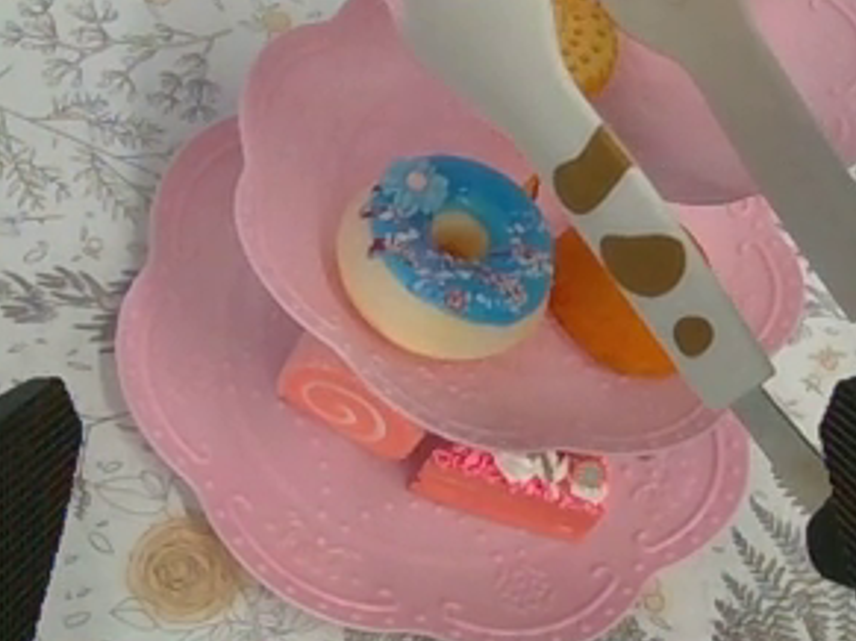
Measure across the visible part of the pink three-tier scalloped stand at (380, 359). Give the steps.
True size ≈ 25.3 cm
Opposite edges: (198, 135), (602, 633)
Apparent size = √((602 − 198)² + (633 − 135)²) = 641 px
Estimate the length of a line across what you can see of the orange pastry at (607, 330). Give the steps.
True size ≈ 4.7 cm
Opposite edges: (554, 257), (639, 374)
Apparent size = √((639 − 554)² + (374 − 257)²) = 145 px
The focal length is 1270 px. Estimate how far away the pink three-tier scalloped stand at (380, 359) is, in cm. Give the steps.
Distance from the camera = focal length × true size ÷ apparent size = 1270 × 25.3 ÷ 641 = 50.1 cm
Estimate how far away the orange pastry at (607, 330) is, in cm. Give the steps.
Distance from the camera = focal length × true size ÷ apparent size = 1270 × 4.7 ÷ 145 = 41.2 cm
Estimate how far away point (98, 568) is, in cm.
44.0
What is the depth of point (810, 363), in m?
0.58
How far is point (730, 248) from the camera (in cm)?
45.4
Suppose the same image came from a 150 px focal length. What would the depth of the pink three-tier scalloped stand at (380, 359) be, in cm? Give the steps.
Distance from the camera = focal length × true size ÷ apparent size = 150 × 25.3 ÷ 641 = 5.9 cm
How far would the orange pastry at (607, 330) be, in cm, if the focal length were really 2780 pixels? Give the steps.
Distance from the camera = focal length × true size ÷ apparent size = 2780 × 4.7 ÷ 145 = 90.1 cm
